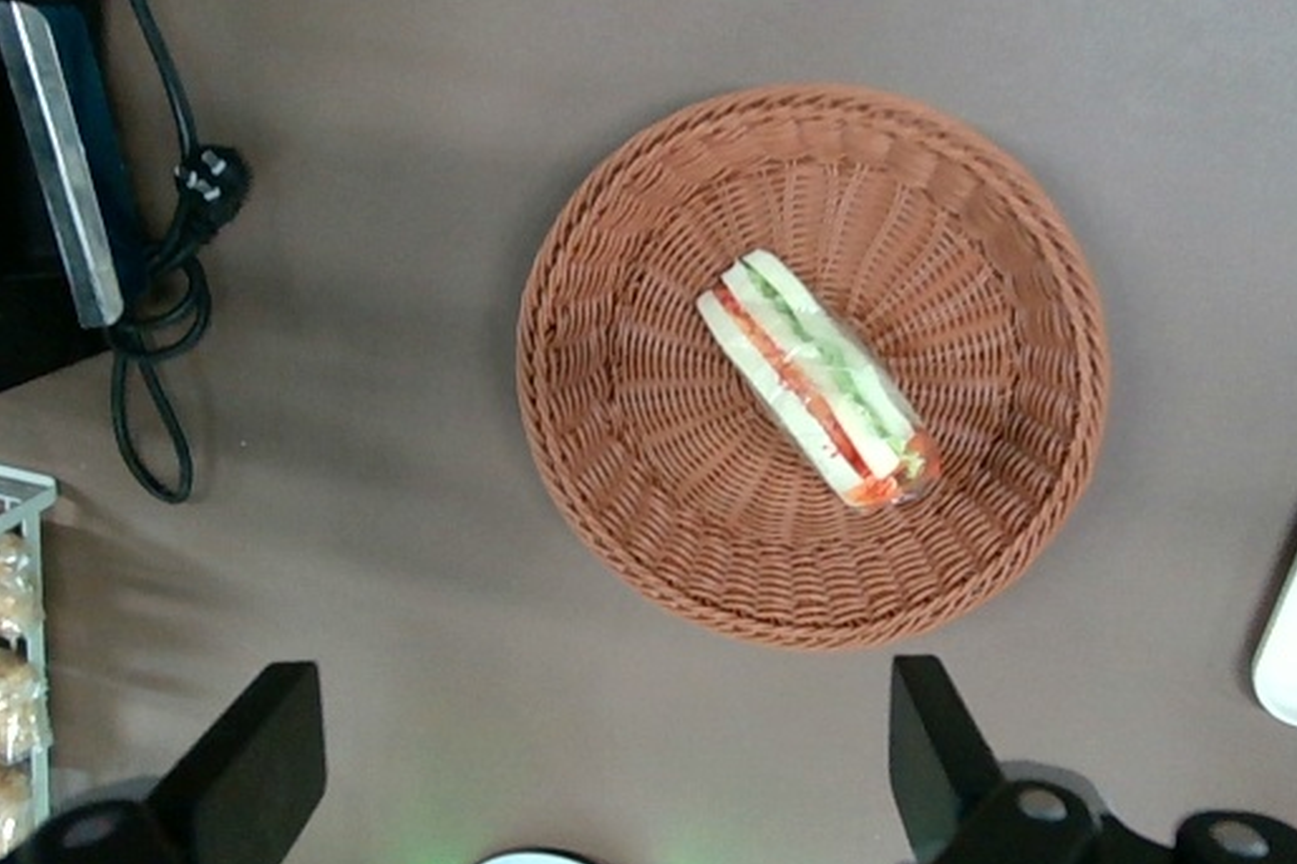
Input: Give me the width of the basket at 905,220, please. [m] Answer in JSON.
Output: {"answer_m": 0.291}
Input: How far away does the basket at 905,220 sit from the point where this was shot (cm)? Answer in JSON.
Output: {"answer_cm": 49.9}
